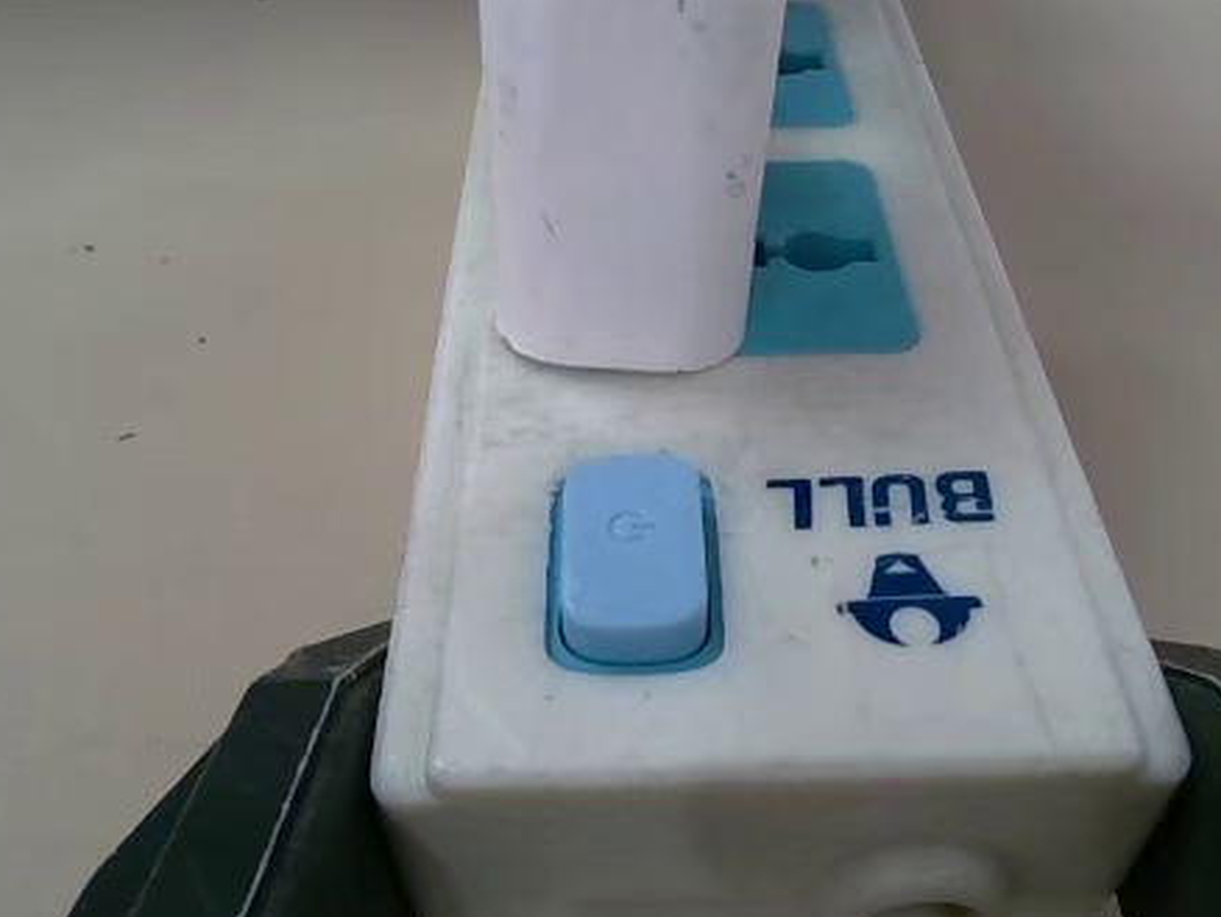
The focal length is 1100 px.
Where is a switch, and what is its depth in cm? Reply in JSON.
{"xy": [631, 567], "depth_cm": 7.8}
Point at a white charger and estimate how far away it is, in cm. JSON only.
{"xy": [620, 140], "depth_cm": 8.0}
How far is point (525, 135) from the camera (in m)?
0.081
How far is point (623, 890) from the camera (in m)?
0.078
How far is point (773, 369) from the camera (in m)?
0.095
